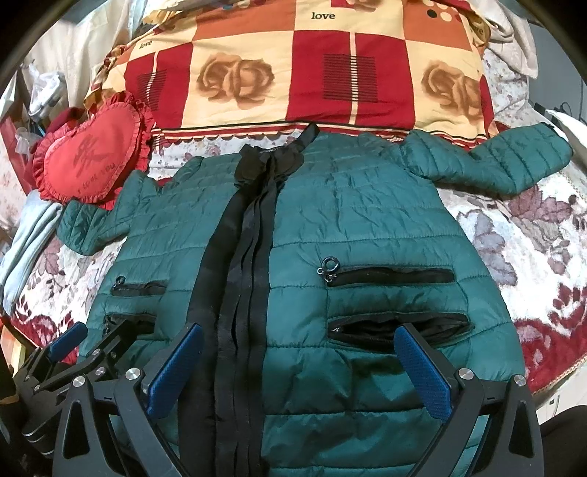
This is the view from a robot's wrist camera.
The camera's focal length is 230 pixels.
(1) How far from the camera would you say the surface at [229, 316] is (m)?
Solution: 0.172 meters
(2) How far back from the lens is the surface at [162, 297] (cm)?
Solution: 19.1 centimeters
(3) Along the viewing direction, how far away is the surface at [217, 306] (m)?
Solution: 0.179 meters
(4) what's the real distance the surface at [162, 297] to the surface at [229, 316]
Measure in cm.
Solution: 7.8 centimeters
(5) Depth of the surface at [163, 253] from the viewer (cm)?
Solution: 23.3 centimeters
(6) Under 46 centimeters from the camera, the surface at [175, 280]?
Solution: yes
